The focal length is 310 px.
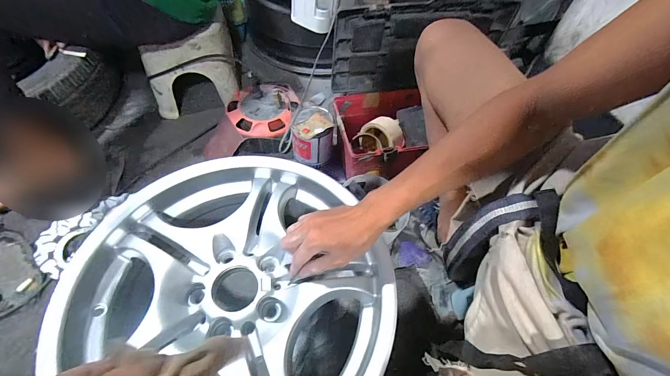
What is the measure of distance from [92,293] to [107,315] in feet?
0.133

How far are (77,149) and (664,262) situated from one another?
0.968 meters

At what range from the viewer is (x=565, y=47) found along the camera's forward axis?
0.580 meters

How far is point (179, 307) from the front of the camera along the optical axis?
435mm

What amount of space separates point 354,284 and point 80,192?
735 millimetres

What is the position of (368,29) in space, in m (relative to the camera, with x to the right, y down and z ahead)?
(0.069, -0.333, 0.645)

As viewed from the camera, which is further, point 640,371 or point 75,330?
point 75,330

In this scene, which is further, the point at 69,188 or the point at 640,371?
the point at 69,188

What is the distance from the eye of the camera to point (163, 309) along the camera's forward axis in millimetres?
424

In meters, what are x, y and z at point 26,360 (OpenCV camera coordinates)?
(-0.537, 0.301, 0.536)

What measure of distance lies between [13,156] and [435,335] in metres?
0.934

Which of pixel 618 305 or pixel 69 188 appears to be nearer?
pixel 618 305

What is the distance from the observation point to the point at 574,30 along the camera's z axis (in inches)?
22.21

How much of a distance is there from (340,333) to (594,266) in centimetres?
45.8

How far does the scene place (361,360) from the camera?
16.39 inches

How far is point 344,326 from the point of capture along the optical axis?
0.600 metres

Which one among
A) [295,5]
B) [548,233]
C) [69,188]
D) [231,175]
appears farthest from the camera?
[69,188]

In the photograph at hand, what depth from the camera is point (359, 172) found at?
28.36 inches

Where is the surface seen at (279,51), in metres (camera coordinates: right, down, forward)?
(-0.175, -0.434, 0.977)

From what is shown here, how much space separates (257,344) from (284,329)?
0.045 metres

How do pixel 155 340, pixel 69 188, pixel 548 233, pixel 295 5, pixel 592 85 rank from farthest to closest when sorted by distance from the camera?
pixel 69 188 → pixel 295 5 → pixel 155 340 → pixel 548 233 → pixel 592 85

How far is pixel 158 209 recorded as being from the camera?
527 millimetres

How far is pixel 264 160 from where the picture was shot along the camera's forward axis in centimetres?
56.3
